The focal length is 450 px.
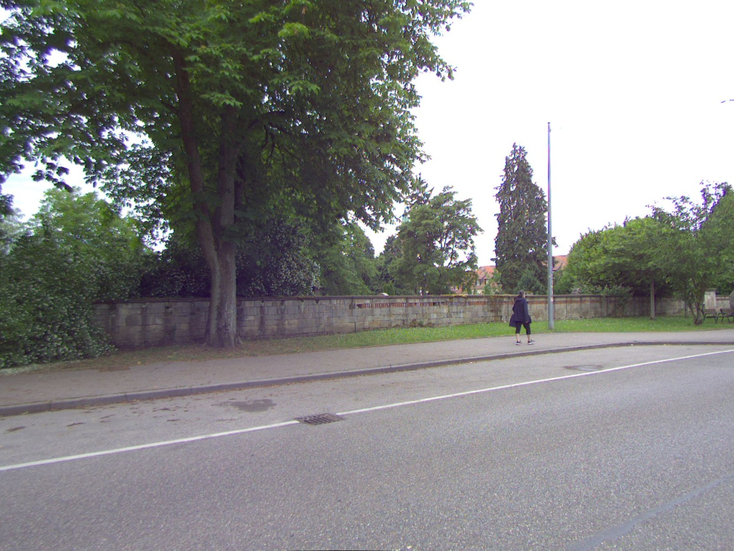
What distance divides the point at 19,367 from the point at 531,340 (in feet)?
43.4

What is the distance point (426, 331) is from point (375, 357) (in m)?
5.32

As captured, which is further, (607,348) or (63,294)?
(607,348)

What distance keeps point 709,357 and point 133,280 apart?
606 inches

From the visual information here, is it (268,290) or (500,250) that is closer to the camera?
(268,290)

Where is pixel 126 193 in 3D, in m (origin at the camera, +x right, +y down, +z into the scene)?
(-8.61, -2.82, 15.78)

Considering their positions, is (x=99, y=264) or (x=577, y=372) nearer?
(x=577, y=372)

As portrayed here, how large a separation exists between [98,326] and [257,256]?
18.9 feet

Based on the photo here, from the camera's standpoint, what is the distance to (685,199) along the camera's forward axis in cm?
2264

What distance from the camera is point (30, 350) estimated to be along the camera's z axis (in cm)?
937

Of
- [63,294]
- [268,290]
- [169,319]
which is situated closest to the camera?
[63,294]

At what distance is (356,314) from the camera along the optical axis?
55.2 ft

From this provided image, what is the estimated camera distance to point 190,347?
11.5 meters

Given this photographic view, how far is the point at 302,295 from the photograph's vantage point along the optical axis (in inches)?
610

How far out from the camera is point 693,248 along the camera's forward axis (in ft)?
67.7

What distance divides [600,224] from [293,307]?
27081mm

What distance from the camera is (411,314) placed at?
18.6 m

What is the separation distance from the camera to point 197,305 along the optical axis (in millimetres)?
13580

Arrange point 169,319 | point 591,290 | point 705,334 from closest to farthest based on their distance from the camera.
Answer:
point 169,319 < point 705,334 < point 591,290

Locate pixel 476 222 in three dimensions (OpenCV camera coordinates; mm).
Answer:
(13159, -6148, 55150)

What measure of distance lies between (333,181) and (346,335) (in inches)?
207

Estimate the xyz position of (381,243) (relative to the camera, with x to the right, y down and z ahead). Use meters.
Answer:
(2.22, -4.97, 72.55)

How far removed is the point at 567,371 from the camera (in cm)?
940
